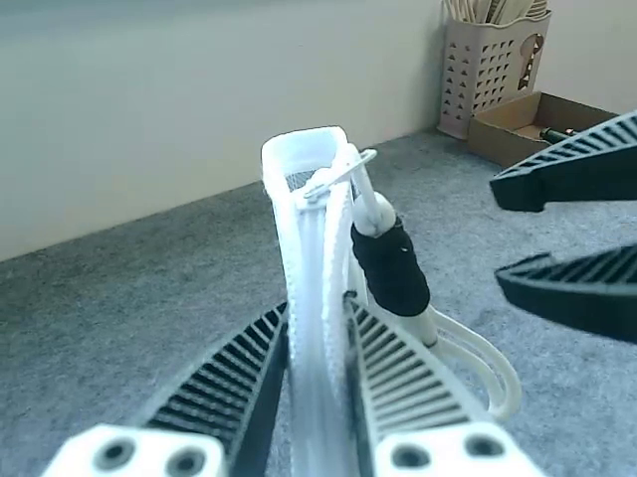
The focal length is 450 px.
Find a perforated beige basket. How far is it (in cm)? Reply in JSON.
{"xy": [492, 60], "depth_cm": 67.9}
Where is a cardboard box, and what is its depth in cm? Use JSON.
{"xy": [503, 131], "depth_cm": 64.4}
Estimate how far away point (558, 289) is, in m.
0.107
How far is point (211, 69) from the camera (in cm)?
53.3
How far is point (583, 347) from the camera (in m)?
0.378
